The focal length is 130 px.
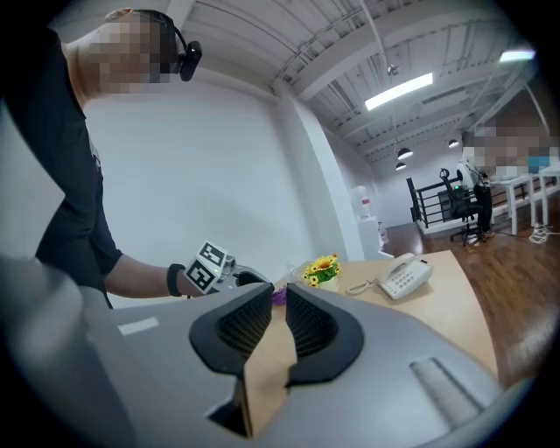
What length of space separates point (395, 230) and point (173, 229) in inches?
204.45

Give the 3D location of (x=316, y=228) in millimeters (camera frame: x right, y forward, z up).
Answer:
(355, 1292, -76)

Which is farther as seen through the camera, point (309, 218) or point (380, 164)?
point (380, 164)

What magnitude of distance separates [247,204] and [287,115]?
118.2 cm

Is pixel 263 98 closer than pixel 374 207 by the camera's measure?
Yes

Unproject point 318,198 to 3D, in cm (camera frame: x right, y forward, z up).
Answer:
(35.9, 123.3, 22.1)

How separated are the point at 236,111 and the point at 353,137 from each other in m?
3.777

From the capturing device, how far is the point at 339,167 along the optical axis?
2.359m

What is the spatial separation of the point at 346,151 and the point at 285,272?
3337mm

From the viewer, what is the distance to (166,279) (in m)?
0.236

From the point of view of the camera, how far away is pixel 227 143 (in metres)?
0.860

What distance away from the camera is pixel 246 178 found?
91.1 centimetres

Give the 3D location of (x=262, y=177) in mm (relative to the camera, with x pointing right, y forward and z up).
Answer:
(-147, 1006, 347)

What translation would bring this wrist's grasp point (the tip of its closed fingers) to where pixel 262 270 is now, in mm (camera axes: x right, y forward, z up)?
(-117, 739, -278)

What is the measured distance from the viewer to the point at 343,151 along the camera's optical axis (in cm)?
278.3

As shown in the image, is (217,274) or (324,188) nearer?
(217,274)

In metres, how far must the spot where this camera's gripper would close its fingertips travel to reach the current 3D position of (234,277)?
0.214

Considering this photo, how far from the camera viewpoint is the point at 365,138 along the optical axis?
11.219 ft

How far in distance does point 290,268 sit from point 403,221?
5.776 meters

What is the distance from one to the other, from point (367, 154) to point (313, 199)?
5.177 m

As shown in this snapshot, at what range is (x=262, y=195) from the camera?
976mm

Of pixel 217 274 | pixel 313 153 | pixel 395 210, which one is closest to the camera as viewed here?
pixel 217 274

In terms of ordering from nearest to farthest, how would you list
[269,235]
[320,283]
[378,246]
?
[320,283], [269,235], [378,246]

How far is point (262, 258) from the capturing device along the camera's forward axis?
870 millimetres

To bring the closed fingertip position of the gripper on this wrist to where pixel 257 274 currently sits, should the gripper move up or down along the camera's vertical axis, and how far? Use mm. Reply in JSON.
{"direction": "down", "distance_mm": 85}

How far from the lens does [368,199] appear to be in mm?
1620

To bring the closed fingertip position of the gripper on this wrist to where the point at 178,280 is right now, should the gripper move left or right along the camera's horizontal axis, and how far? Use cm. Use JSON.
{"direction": "left", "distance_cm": 22.5}
